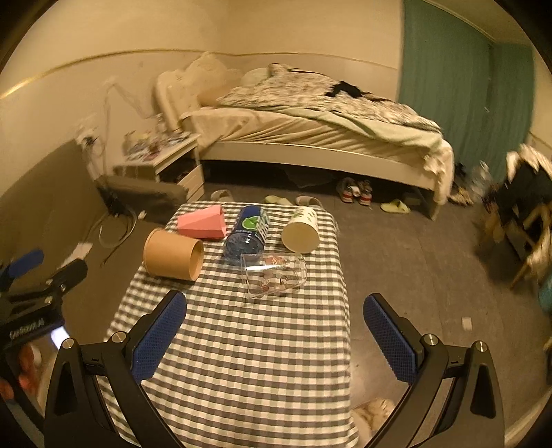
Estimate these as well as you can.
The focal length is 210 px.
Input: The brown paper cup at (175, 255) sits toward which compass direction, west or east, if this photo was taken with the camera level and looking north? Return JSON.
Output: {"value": "west"}
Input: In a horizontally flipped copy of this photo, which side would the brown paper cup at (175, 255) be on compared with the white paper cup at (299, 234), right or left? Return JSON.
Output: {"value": "right"}
